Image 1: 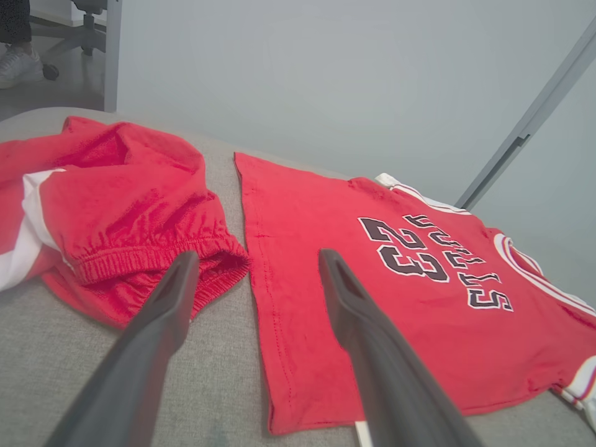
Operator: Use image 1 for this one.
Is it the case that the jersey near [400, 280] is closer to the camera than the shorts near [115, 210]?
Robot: no
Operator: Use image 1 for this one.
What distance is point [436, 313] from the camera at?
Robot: In camera coordinates, point [436, 313] has a depth of 278 mm.
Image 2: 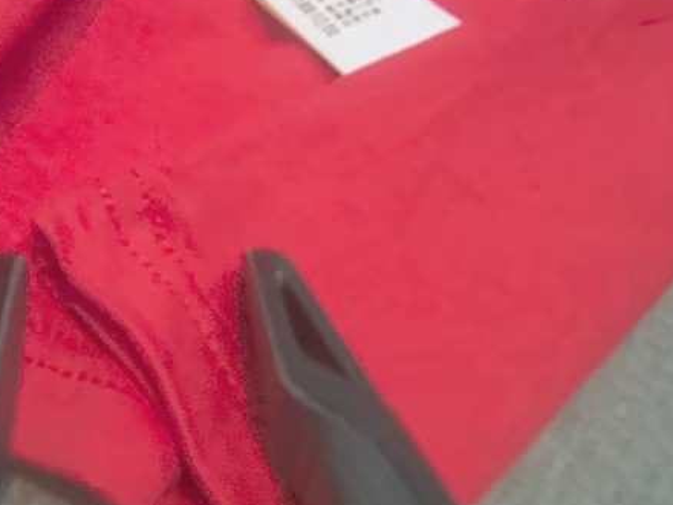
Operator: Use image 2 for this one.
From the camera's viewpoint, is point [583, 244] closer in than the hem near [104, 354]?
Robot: no
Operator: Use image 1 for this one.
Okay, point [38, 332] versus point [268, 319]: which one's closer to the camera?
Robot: Looking at point [38, 332] and point [268, 319], the camera sits closer to point [38, 332].
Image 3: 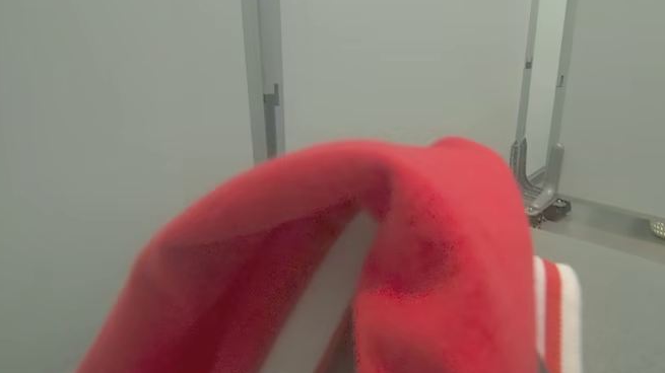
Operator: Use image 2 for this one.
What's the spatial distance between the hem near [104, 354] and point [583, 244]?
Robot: The segment joining the hem near [104, 354] and point [583, 244] has a length of 83 mm.
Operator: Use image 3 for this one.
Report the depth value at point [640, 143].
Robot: Relative to the camera, point [640, 143] sits at a depth of 1033 mm.
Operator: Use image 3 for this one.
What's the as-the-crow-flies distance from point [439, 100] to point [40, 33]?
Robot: The distance from point [439, 100] to point [40, 33] is 766 mm.
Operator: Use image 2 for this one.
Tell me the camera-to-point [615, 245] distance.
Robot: The camera sees point [615, 245] at a depth of 142 mm.
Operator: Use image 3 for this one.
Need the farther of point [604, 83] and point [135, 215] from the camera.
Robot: Between point [604, 83] and point [135, 215], the greater distance from the camera belongs to point [604, 83].
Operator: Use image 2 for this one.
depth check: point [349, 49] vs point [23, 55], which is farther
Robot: Measured from the camera, the farther of point [349, 49] and point [23, 55] is point [349, 49].
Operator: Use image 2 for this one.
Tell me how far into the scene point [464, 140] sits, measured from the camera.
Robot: The estimated depth of point [464, 140] from the camera is 134 mm.
